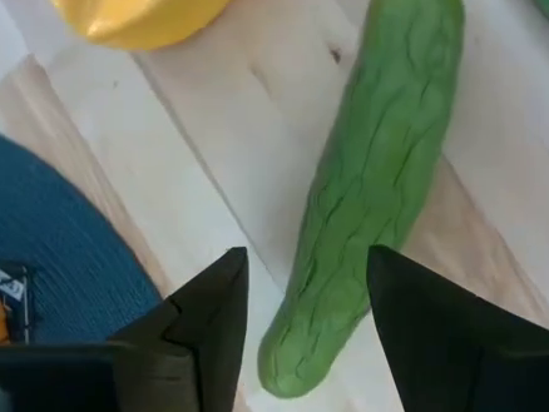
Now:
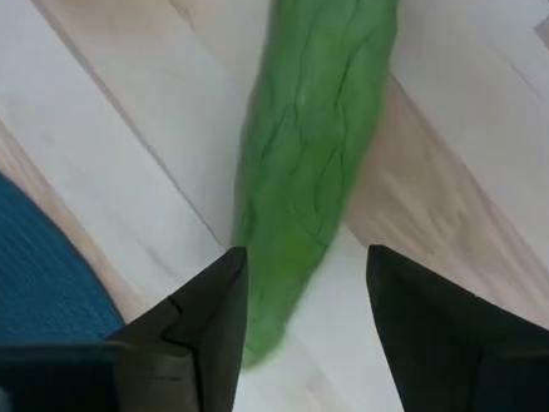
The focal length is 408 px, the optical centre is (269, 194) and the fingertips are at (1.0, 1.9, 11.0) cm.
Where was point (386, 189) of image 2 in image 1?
[431, 252]
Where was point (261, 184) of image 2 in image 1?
[324, 241]
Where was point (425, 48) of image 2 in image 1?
[473, 132]
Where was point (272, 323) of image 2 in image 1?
[321, 363]
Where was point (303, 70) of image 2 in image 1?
[371, 151]
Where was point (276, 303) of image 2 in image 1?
[326, 345]
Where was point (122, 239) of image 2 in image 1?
[187, 269]
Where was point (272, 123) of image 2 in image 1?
[339, 191]
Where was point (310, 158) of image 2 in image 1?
[369, 223]
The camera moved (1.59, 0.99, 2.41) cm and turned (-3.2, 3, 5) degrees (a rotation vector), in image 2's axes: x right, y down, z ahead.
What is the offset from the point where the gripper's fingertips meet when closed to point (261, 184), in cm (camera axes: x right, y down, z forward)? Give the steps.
In image 1: (324, 241)
Lens distortion: small
Without the rotation = (324, 241) rotated by (3.2, -3, -5) degrees = (305, 214)
Disparity in x = 305 - 261 = 44 px
Pixels from centre = 305 - 269 = 36 px
Depth = (focal length · move right - pixels from centre · move ahead) / disparity = (408 · 1.59 - 36 · 2.41) / 44 = (648.72 - 86.76) / 44 = 561.96 / 44 = 12.8 cm
Right of the camera = (x - centre x) · depth / focal length = (261 - 269) · 12.8 / 408 = -0.3 cm
Down from the camera = (y - centre y) · depth / focal length = (184 - 194) · 12.8 / 408 = -0.3 cm
Offset = (right, down, depth) - fingertips = (-0.3, -0.3, 12.8) - (1.0, 1.9, 11.0) = (-1.3, -2.2, 1.8) cm
Between the fingers? no
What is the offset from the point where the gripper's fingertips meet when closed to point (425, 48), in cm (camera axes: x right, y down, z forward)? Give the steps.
In image 1: (473, 132)
Lens distortion: small
Without the rotation = (473, 132) rotated by (3.2, -3, -5) degrees = (442, 94)
Disparity in y = 94 - 48 = 46 px
Pixels from centre = 94 - 194 = -100 px
Depth = (focal length · move down - pixels from centre · move ahead) / disparity = (408 · 0.99 - (-100) · 2.41) / 46 = (403.92 - (-241)) / 46 = 644.92 / 46 = 14.0 cm
Right of the camera = (x - centre x) · depth / focal length = (425 - 269) · 14.0 / 408 = 5.4 cm
Down from the camera = (y - centre y) · depth / focal length = (48 - 194) · 14.0 / 408 = -5.0 cm
Offset = (right, down, depth) - fingertips = (5.4, -5.0, 14.0) - (1.0, 1.9, 11.0) = (4.4, -6.9, 3.0) cm
Between the fingers? no
